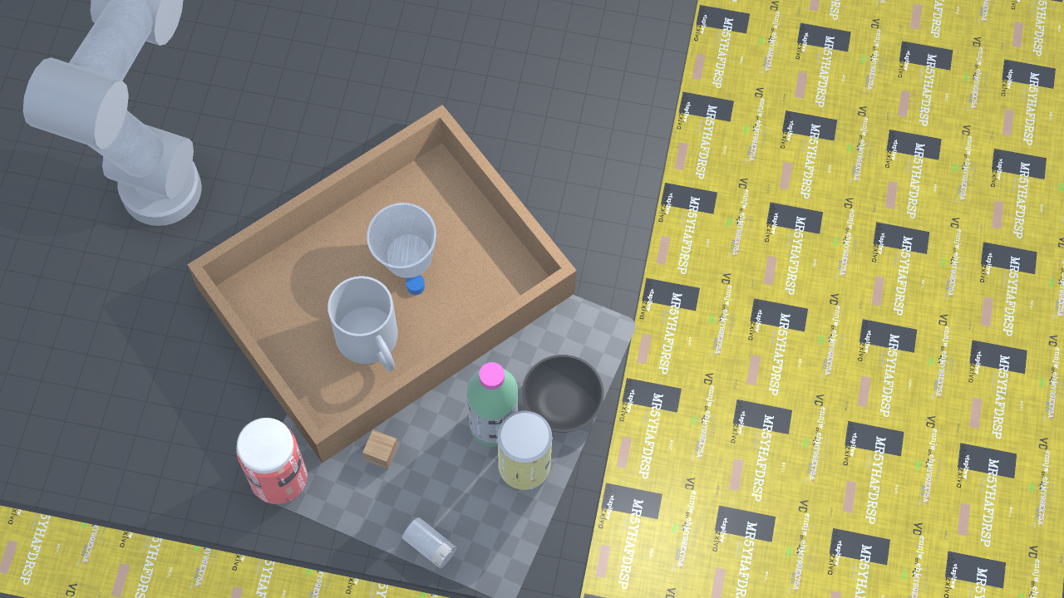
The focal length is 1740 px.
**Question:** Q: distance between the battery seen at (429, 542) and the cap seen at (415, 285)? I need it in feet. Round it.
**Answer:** 1 ft

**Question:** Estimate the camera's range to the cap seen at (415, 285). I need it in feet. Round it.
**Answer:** 7 ft

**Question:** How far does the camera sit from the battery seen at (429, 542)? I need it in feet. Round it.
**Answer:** 7 ft

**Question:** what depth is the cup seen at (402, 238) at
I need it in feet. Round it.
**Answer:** 8 ft

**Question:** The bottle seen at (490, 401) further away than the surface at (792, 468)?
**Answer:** no

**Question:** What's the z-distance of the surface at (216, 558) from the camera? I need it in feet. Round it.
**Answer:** 9 ft

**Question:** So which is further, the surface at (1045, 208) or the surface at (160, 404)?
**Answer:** the surface at (1045, 208)

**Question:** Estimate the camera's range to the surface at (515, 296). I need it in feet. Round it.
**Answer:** 8 ft

